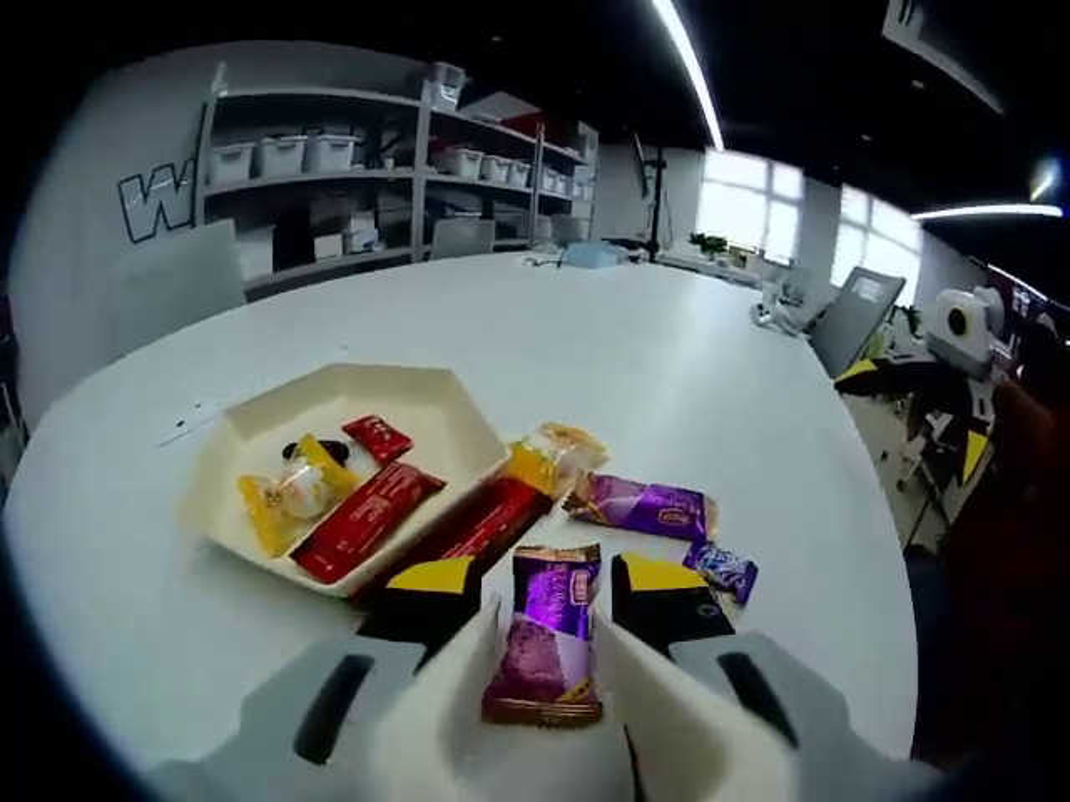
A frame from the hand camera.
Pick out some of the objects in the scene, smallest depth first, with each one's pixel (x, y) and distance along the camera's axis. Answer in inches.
- red snack package: [350, 535]; 5.4 in
- yellow candy package: [311, 483]; 6.1 in
- black oval object: [338, 450]; 7.6 in
- yellow candy package: [552, 458]; 8.1 in
- red snack package: [385, 443]; 8.2 in
- octagonal cream tray: [455, 443]; 9.0 in
- white storage bin: [325, 152]; 52.2 in
- white storage bin: [453, 161]; 86.0 in
- gray office chair: [467, 236]; 89.7 in
- white storage bin: [494, 167]; 95.5 in
- white storage bin: [519, 171]; 107.8 in
- green potted plant: [711, 246]; 122.4 in

